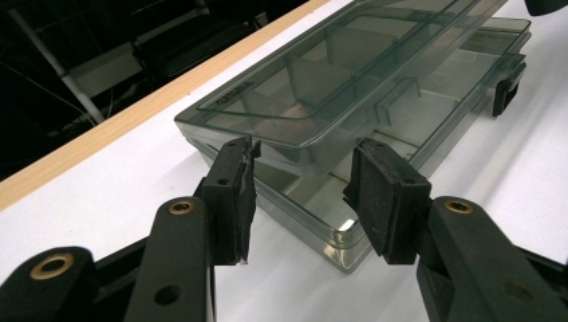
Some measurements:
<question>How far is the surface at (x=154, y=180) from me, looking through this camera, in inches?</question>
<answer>8.9 in</answer>
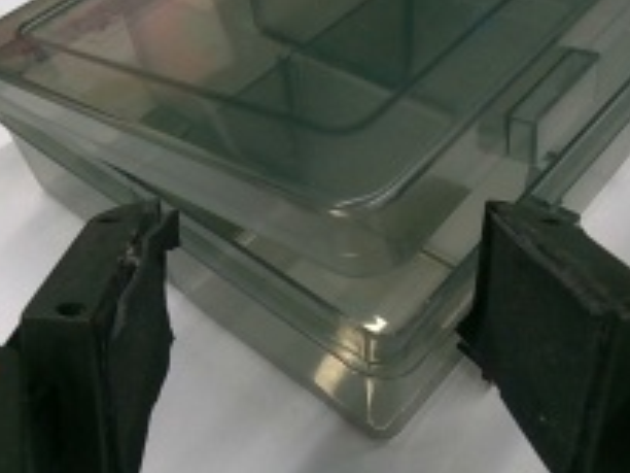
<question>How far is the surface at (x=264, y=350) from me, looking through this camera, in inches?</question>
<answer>6.0 in</answer>
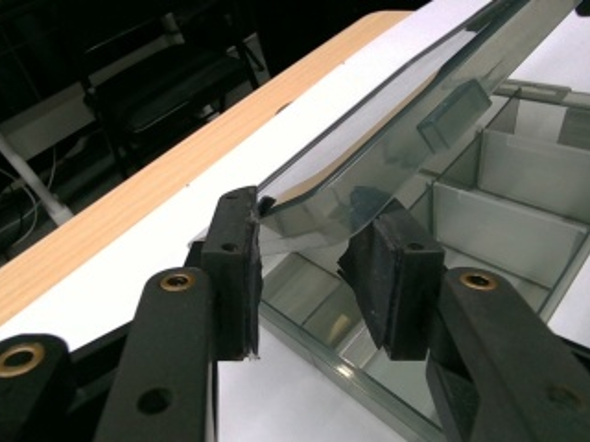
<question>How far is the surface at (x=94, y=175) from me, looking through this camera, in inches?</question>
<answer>67.6 in</answer>
